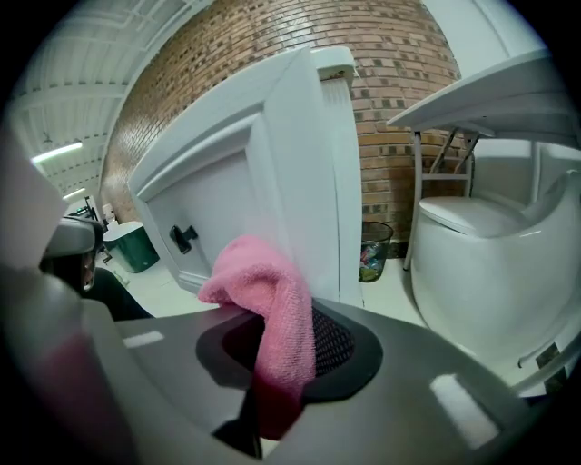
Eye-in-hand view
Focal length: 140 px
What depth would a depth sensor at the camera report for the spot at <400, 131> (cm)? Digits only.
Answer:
47.2
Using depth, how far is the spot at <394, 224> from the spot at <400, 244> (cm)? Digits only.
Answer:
14.0
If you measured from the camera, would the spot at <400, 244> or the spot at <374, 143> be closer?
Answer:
spot at <374, 143>
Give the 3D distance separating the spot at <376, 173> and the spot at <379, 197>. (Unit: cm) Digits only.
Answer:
13.2
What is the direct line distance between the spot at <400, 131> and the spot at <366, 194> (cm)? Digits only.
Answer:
37.6
